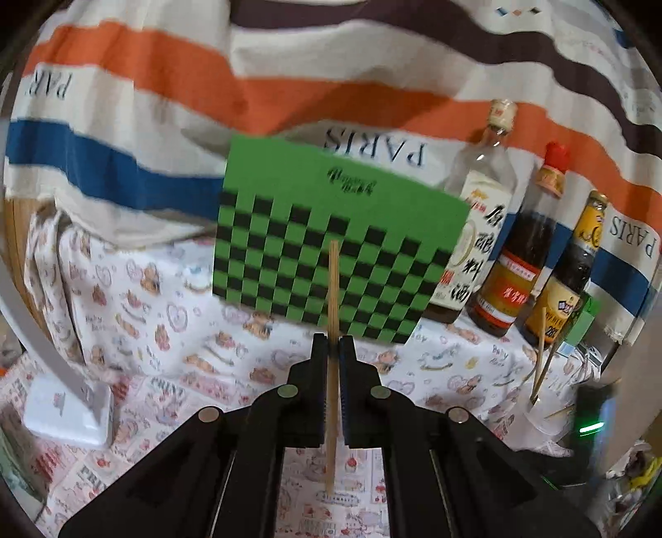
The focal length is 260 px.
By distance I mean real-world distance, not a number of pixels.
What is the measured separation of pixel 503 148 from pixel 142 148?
369 millimetres

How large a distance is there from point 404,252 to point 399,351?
11.9 cm

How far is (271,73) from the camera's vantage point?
179 mm

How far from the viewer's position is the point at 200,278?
0.733ft

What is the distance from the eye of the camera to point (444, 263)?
0.585ft

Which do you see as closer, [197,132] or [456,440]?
[456,440]

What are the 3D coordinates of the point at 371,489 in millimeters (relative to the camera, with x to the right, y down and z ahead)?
(45, 228, 198)

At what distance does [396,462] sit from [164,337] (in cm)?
28.9

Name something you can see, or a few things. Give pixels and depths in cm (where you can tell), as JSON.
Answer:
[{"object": "striped cloth", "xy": [207, 83], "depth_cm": 17.0}, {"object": "thin wooden chopstick", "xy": [333, 290]}]

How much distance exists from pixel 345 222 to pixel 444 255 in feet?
0.258

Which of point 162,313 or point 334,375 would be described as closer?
point 334,375

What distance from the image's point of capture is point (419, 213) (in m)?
0.162

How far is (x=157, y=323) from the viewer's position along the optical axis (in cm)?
24.7

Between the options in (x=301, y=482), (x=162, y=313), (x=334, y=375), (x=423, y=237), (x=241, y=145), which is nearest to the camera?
(x=334, y=375)

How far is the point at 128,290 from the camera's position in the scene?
233 mm

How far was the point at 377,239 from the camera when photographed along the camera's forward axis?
0.173 m

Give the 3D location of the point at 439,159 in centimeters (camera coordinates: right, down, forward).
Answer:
(13.7, -14.6, 27.2)

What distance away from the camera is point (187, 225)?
0.263 m
